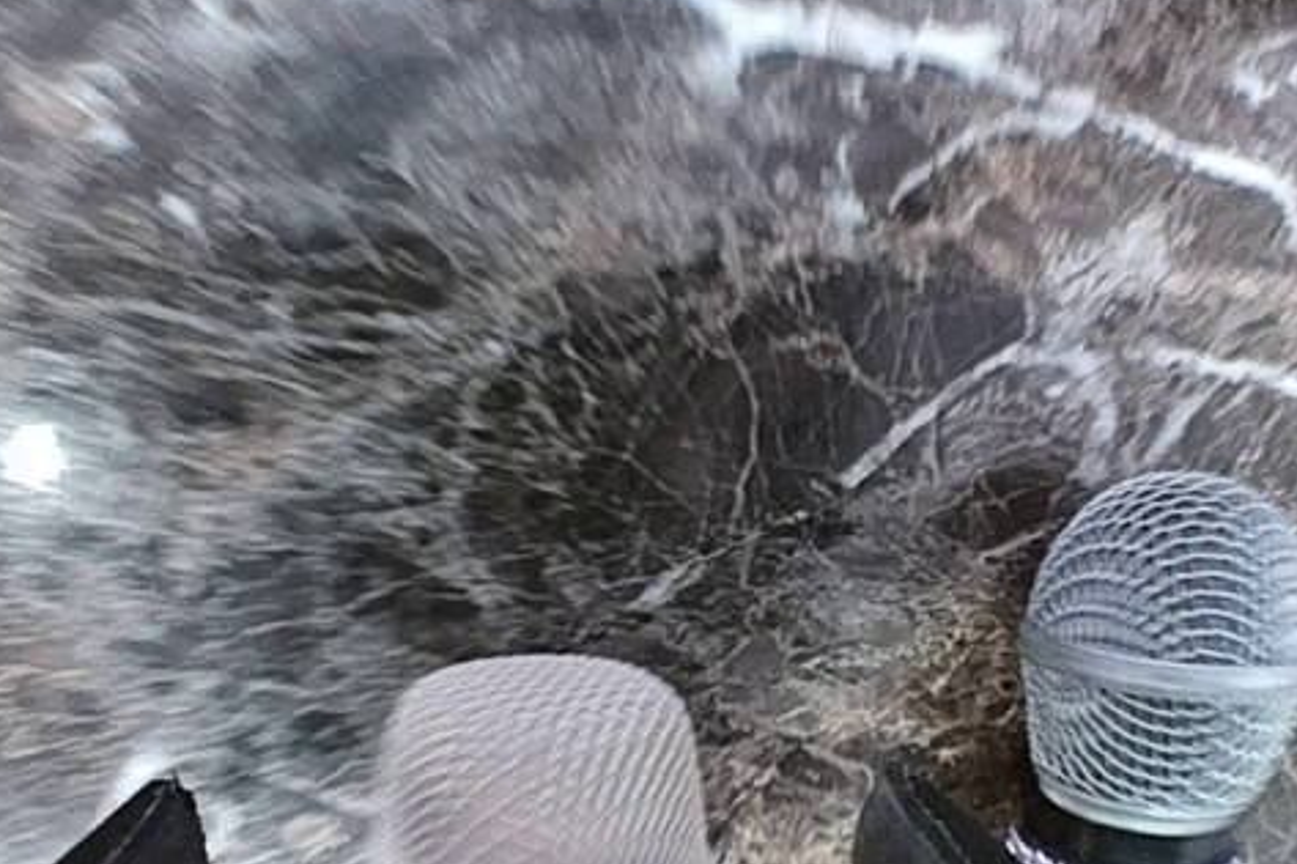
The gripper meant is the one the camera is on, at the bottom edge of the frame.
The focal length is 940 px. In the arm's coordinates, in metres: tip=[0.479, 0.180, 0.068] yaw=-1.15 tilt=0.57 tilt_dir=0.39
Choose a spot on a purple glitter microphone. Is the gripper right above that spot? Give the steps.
Purple glitter microphone: pixel (1169, 634)
Going straight down, the gripper lands at: (533, 810)
Gap right in the picture ≈ 0.086 m
Gap up in the picture ≈ 0.016 m
Picture right, in the arm's axes = (cos(yaw), sin(yaw)) = (cos(-1.15), sin(-1.15)) = (0.408, -0.913)
Picture up, in the arm's axes = (-sin(yaw), cos(yaw)) = (0.913, 0.408)
Move = gap right · picture right + gap up · picture up = 0.086 · (0.408, -0.913) + 0.016 · (0.913, 0.408) = (0.050, -0.072) m
New position = tip + move = (0.479, 0.180) + (0.050, -0.072) = (0.529, 0.108) m
Distance to move = √(0.050² + (-0.072)²) = 0.088 m
Lined up (within 0.02 m)? 0.088 ≥ 0.02, so no
